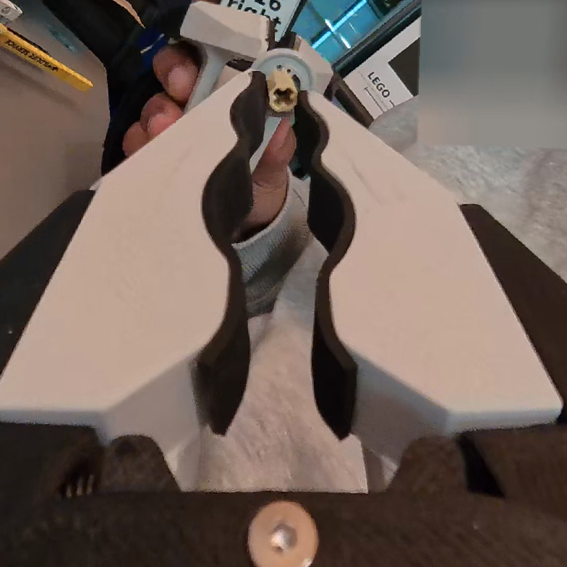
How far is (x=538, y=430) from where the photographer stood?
2.69 inches

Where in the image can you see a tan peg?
(283, 96)

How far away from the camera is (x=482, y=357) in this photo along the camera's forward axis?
0.07 metres

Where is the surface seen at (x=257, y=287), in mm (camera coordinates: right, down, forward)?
(-15, -2, 346)

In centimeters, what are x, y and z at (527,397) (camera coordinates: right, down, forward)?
(2.8, 1.2, 7.1)

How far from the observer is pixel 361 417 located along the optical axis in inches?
3.11

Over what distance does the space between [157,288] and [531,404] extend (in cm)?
4.8

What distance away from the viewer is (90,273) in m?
0.08

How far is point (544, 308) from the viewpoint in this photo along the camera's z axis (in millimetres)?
79

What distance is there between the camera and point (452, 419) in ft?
0.23

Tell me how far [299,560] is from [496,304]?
40 millimetres

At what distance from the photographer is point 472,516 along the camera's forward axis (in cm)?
5.8

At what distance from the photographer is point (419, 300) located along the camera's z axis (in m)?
0.08
